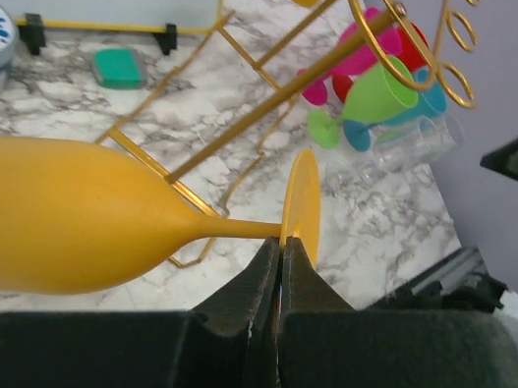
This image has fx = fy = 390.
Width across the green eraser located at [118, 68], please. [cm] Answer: Probably around 5.6 cm.
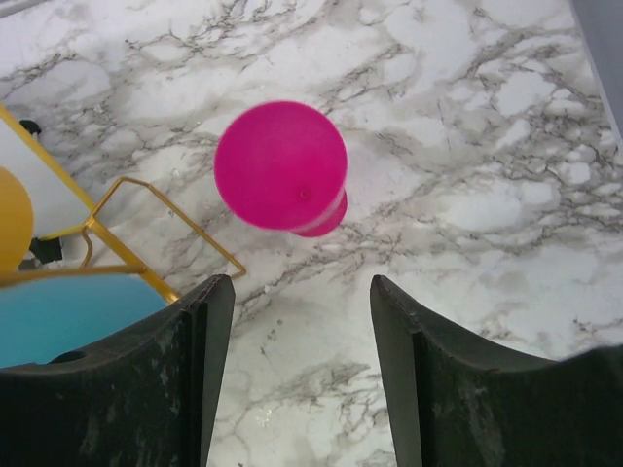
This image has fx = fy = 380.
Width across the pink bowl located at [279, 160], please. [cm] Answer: Probably around 8.3 cm.
